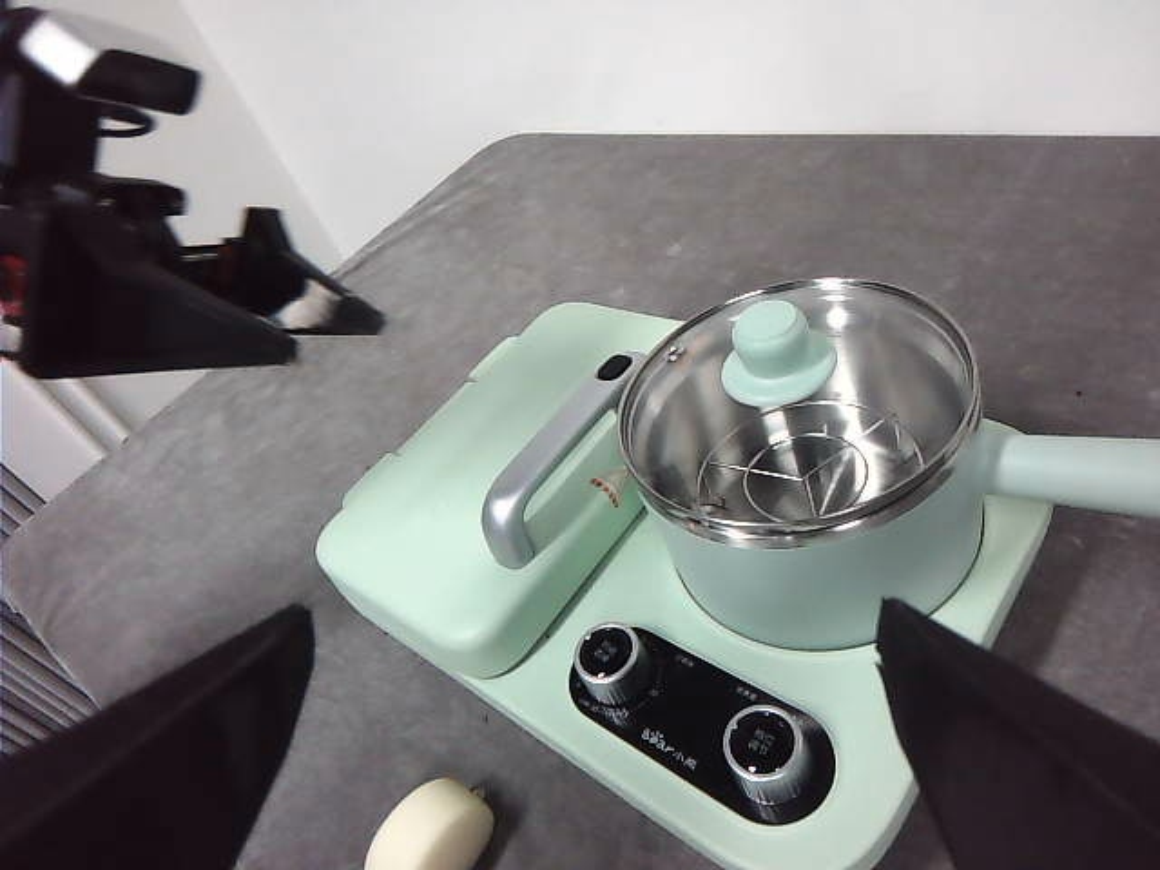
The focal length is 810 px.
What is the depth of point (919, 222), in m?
0.653
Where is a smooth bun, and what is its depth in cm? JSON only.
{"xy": [432, 829], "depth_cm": 39.1}
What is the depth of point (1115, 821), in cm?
7.4
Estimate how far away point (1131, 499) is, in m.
0.312
